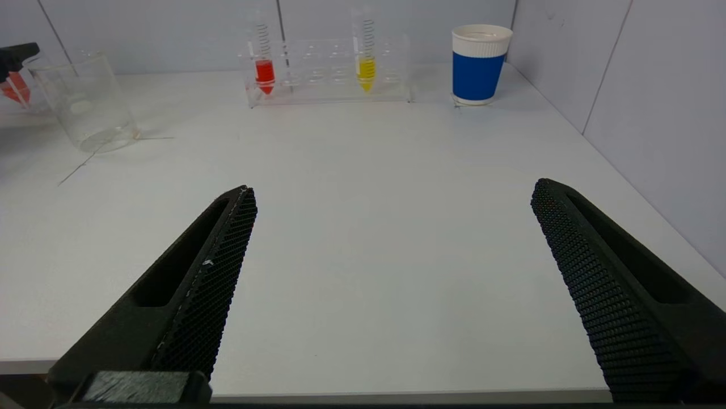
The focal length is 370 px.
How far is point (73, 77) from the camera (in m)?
0.39
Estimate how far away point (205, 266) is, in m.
0.09
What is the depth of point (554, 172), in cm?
38.2
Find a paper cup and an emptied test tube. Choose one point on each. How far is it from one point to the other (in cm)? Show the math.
Paper cup: pixel (472, 54), depth: about 46.9 cm
Emptied test tube: pixel (364, 29), depth: about 48.2 cm
Offset across the image: about 14.4 cm
Depth offset = 48.2 - 46.9 = 1.3 cm
Distance = sqrt(offset across the image^2 + depth offset^2) = sqrt(14.4^2 + 1.3^2) = 14.5 cm
